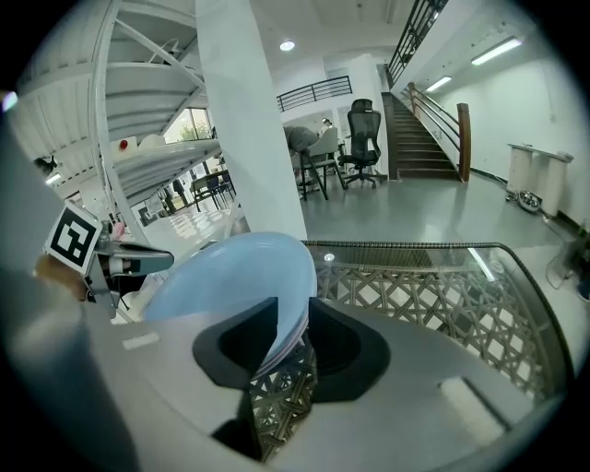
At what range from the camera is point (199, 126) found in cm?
475.4

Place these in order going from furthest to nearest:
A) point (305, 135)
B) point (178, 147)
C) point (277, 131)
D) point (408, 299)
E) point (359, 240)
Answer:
point (305, 135)
point (359, 240)
point (277, 131)
point (178, 147)
point (408, 299)

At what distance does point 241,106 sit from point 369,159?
66.61 inches

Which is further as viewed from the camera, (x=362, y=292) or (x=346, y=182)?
(x=346, y=182)

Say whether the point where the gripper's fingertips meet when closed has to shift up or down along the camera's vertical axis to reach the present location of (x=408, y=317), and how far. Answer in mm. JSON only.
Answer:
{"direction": "down", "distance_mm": 55}

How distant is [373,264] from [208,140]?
2.462ft

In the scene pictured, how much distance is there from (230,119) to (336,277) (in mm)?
661

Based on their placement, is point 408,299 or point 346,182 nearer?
point 408,299

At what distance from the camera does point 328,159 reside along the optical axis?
58.34 inches

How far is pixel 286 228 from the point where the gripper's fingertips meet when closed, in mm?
618

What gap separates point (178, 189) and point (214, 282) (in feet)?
20.031

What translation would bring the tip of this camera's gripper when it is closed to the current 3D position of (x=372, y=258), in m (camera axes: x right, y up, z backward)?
(0.137, 0.002, -0.111)

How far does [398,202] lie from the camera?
4.014 ft

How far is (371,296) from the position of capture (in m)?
0.163

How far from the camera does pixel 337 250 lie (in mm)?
251

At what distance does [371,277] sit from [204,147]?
86.5 cm

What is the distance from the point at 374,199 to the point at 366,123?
0.989 m

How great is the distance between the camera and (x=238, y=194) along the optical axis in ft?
2.032

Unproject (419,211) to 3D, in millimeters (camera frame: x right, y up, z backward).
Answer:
(1096, 152, -995)

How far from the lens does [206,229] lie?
665 mm

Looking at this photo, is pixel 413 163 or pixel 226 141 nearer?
pixel 226 141

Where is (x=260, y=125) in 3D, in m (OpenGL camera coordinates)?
(-0.151, 0.432, -0.498)

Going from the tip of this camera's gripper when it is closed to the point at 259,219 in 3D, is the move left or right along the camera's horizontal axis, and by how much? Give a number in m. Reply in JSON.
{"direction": "left", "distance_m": 0.172}

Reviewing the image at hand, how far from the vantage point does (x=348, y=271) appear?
0.683 feet

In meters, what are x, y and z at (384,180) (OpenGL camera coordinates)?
(1.404, 0.770, -1.935)

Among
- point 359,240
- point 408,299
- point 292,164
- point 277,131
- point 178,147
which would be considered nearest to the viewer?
point 408,299

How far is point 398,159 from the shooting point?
2.011 m
